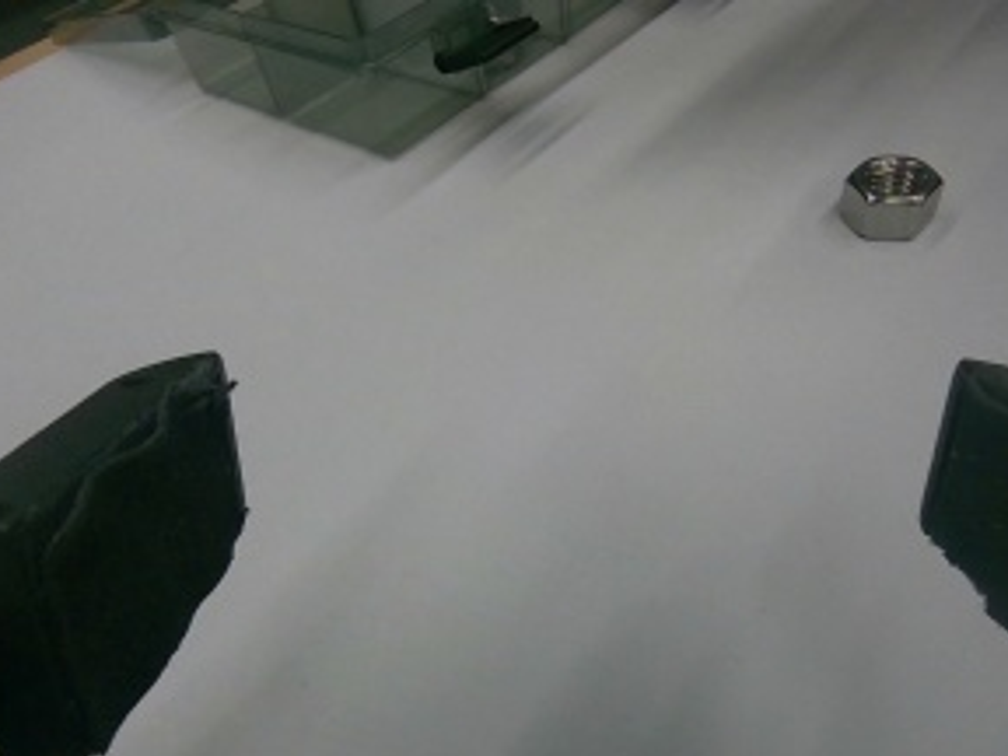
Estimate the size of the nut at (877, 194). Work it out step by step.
Actual size ≈ 2.4 cm
Edge pixels: (844, 185), (935, 211)
Size in the image = sqrt((935 - 844)^2 + (211 - 185)^2) = 95 px
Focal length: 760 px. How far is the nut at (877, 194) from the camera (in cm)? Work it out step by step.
Depth = focal length * actual size / size in the image = 760 * 2.4 / 95 = 19.2 cm
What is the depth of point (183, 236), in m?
0.25
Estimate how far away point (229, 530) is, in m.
0.09
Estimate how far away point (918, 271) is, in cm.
18.9
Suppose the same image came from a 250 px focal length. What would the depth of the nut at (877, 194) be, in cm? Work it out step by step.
Depth = focal length * actual size / size in the image = 250 * 2.4 / 95 = 6.3 cm
